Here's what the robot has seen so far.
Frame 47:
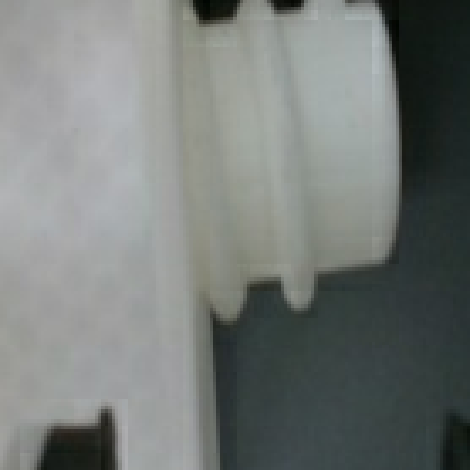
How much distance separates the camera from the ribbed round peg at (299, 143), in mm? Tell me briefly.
65 mm from the camera.
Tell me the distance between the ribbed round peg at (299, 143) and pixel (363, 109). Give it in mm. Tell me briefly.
Around 8 mm.
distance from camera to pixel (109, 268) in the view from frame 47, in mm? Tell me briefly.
Roughly 106 mm.
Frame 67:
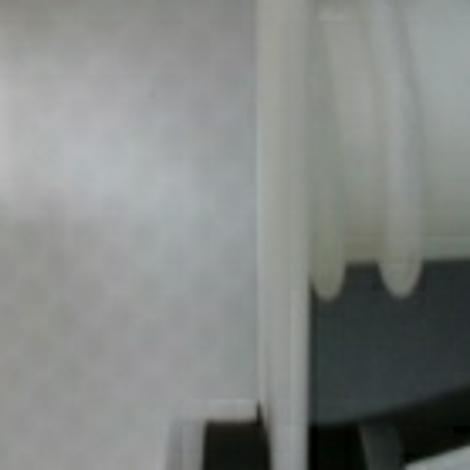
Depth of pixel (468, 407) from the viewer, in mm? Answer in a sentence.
Pixel (468, 407) sits about 117 mm away.
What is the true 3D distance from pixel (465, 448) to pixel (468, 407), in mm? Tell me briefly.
~6 mm
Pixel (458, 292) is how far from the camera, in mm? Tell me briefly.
Around 111 mm.
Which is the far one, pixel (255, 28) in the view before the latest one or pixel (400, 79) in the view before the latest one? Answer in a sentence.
Pixel (400, 79) in the view before the latest one is deeper.
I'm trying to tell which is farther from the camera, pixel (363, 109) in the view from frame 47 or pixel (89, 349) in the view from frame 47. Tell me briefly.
pixel (89, 349) in the view from frame 47
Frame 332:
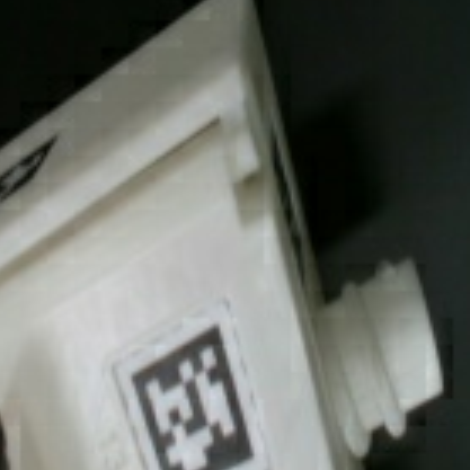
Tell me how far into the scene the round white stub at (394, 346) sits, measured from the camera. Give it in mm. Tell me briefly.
About 129 mm.
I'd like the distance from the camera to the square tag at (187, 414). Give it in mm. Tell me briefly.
114 mm.
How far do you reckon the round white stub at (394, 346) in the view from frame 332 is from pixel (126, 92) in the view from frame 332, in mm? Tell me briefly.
73 mm
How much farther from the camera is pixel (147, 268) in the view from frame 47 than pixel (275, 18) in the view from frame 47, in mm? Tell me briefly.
About 39 mm.
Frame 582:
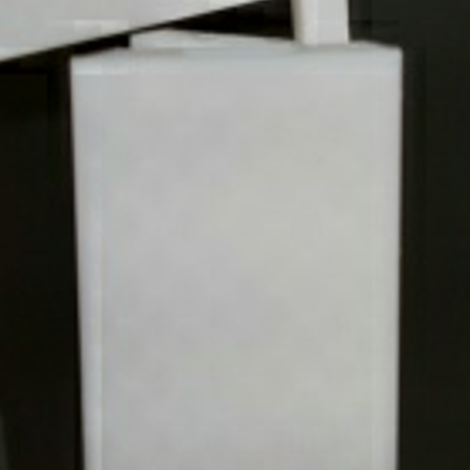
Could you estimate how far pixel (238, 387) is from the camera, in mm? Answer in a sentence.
Pixel (238, 387) sits about 102 mm away.
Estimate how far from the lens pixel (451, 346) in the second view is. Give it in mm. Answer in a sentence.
Pixel (451, 346) in the second view sits about 114 mm away.
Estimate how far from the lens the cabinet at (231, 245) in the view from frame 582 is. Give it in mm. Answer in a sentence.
It's about 99 mm away.
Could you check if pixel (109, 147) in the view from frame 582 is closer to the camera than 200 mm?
Yes.
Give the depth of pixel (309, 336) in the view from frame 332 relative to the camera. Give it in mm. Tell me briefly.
Maybe 115 mm.
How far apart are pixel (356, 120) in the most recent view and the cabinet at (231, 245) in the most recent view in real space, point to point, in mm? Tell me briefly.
Around 26 mm.
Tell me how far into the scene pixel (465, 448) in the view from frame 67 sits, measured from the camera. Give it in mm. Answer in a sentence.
It's roughly 119 mm from the lens.
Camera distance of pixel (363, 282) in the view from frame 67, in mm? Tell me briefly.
About 110 mm.
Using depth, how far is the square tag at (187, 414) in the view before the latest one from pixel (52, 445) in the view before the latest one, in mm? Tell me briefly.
Approximately 30 mm.
